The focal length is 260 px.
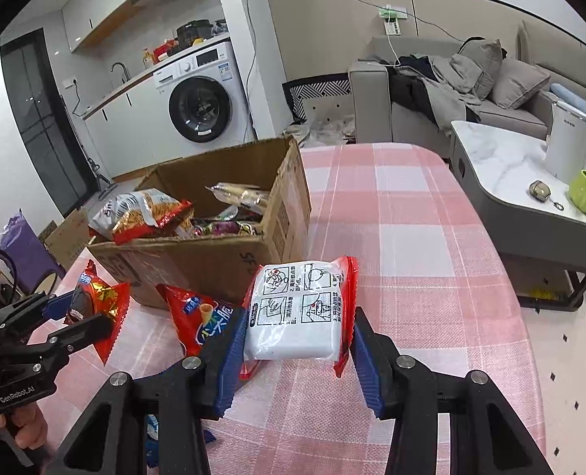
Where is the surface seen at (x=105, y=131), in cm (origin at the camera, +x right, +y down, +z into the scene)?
(-185.2, -107.7, 188.0)

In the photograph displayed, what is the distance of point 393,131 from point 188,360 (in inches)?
55.03

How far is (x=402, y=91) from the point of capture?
3.426ft

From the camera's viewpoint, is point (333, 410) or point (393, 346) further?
point (333, 410)

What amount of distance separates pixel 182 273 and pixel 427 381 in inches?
7.21

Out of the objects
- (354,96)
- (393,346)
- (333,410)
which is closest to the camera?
(393,346)

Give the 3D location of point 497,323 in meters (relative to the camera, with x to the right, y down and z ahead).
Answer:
(0.183, 0.075, 0.165)

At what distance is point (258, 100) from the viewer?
4.966 feet

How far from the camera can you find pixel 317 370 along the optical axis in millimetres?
183

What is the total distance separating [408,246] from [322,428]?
0.201m

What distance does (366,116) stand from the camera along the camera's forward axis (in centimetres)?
119.2

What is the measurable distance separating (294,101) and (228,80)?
26.65 inches

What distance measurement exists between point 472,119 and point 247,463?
57.98 inches

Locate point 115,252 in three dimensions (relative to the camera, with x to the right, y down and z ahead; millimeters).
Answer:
(-161, 12, 192)

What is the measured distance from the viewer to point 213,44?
125.6 centimetres

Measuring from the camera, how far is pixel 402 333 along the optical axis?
189mm

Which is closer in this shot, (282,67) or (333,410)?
(333,410)

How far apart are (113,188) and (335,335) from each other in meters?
2.980

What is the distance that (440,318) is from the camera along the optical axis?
0.189 meters

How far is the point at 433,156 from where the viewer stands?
40.4cm

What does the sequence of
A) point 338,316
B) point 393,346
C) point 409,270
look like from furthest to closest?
point 409,270, point 338,316, point 393,346

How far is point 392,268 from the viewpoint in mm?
244

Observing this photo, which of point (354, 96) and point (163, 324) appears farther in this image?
point (354, 96)
